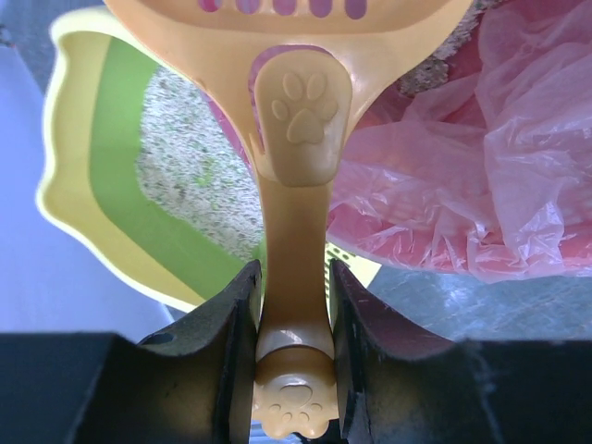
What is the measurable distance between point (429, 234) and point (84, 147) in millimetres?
414

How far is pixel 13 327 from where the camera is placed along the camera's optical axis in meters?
0.480

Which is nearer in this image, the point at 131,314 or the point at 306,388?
the point at 306,388

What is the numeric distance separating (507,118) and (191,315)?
14.7 centimetres

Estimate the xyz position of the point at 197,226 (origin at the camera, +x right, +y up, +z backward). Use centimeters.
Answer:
(-14.3, -0.5, -49.8)

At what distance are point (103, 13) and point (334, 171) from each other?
288mm

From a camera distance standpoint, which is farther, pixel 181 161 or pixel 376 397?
pixel 181 161

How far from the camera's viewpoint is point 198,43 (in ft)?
0.290

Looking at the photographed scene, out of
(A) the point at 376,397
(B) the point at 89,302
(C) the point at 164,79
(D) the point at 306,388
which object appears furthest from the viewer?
(B) the point at 89,302

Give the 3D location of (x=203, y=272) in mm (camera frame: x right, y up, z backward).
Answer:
(-127, -64, -466)

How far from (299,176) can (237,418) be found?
0.064 metres

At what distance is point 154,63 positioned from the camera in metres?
0.425

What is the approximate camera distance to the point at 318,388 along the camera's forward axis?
0.385ft

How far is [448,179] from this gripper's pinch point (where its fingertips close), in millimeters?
84

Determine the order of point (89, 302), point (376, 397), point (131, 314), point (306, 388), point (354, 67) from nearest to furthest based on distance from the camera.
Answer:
point (376, 397), point (354, 67), point (306, 388), point (89, 302), point (131, 314)

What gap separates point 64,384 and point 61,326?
2.002 feet

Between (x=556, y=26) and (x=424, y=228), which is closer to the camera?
(x=424, y=228)

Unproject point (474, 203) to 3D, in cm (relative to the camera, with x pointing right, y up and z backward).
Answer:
(7.2, 0.8, -15.1)

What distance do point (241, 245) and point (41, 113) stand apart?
431 mm

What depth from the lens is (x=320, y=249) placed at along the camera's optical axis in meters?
0.112

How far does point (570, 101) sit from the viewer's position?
140 millimetres

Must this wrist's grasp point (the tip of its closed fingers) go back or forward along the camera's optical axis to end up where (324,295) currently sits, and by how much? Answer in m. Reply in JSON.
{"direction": "back", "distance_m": 0.030}

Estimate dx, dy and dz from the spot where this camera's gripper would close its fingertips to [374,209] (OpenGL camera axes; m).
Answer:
(0.035, 0.026, -0.016)

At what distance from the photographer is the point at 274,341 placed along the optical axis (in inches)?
4.70

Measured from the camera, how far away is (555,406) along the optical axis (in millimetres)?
31

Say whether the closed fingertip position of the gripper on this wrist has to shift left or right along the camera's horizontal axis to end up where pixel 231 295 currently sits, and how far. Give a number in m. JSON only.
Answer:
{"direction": "left", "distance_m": 0.018}

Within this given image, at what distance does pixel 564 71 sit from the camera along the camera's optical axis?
0.151 meters
